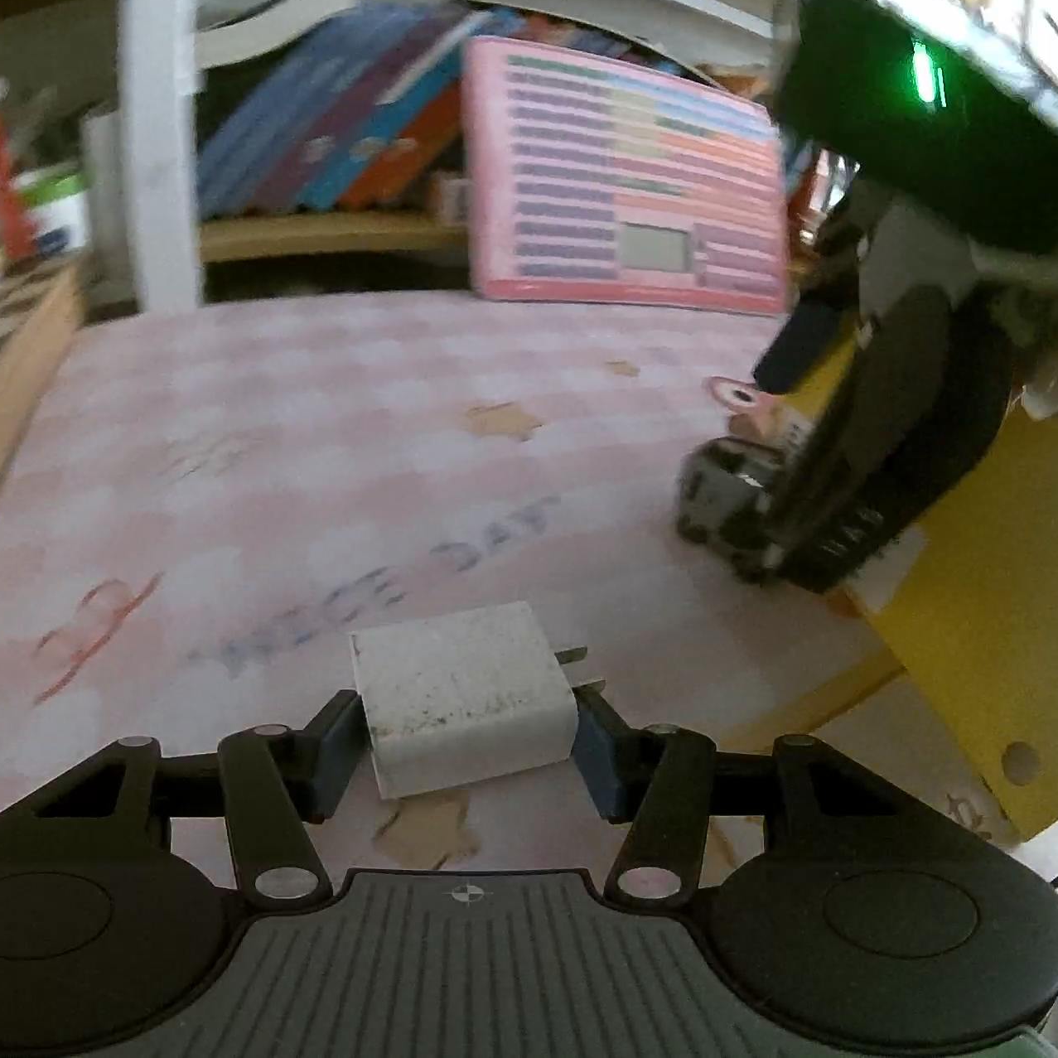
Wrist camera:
- Suppose the right arm holds the white plug-in charger and the left arm holds the pink keyboard toy, each across its width. Which arm has its fingers closer together, left arm or right arm?
- right arm
- Which vertical edge of the frame is the closest one to the yellow box at (x=999, y=635), right or left?
- right
- To widen the gap between the car and the white plug-in charger by nudging only the white plug-in charger, which side of the white plug-in charger do you touch, left or right, in the camera's view?
- right
- If someone assumed the pink keyboard toy was exactly as large as the white plug-in charger, would they underestimate or overestimate the size of the pink keyboard toy?
- underestimate
- Which side of the image centre has room free of the car, left or right?
- left
- Using a depth slice that isolates whichever of the white plug-in charger and the car is nearer, would the slice contain the car?
- no
